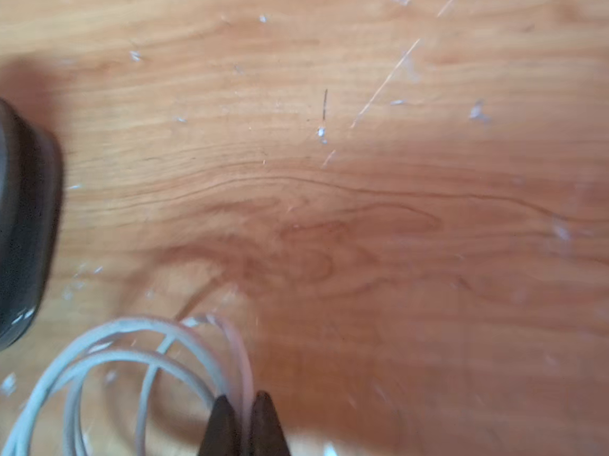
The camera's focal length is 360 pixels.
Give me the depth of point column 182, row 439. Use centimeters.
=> 12.9 centimeters.
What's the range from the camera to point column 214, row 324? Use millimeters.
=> 130 millimeters.
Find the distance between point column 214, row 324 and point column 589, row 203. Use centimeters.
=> 12.7 centimeters.
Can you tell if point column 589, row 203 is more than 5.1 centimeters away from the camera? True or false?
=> True.
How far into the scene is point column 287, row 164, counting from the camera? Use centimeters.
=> 13.5 centimeters.
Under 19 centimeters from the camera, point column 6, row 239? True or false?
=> True.
